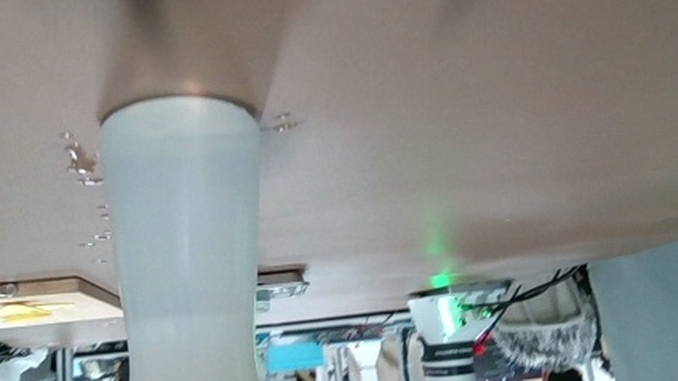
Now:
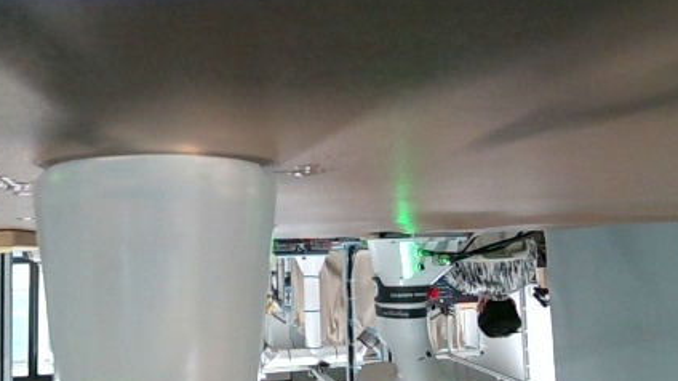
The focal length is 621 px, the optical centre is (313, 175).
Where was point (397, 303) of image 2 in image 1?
[443, 361]
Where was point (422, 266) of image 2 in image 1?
[464, 321]
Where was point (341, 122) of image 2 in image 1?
[278, 46]
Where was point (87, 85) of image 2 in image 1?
[125, 13]
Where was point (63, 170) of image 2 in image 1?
[115, 116]
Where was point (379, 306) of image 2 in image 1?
[426, 366]
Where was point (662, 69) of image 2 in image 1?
out of view
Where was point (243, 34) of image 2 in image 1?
out of view
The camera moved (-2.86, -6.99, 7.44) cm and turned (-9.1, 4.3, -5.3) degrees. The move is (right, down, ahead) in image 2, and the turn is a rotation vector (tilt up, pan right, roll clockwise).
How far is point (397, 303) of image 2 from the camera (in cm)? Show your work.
Same point in image 1: (443, 361)
Lens distortion: small
Without the rotation = (443, 361) rotated by (9.1, -4.3, 5.3) degrees = (379, 265)
Parallax in y = 265 − 303 = -38 px
Pixels from centre = 265 − 175 = 90 px
Depth = (focal length × move down − pixels from centre × move ahead) / parallax = (621 × (-6.99) − 90 × 7.44) / (-38) = (-4340.79 − 669.6) / (-38) = -5010.39 / (-38) = 131.9 cm
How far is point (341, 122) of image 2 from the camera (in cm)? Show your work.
Same point in image 1: (278, 46)
Lens distortion: small
Without the rotation = (278, 46) rotated by (9.1, -4.3, 5.3) degrees = (246, -68)
Parallax in y = -68 − 122 = -190 px
Pixels from centre = -68 − 175 = -243 px
Depth = (focal length × move down − pixels from centre × move ahead) / parallax = (621 × (-6.99) − (-243) × 7.44) / (-190) = (-4340.79 − (-1807.92)) / (-190) = -2532.87 / (-190) = 13.3 cm
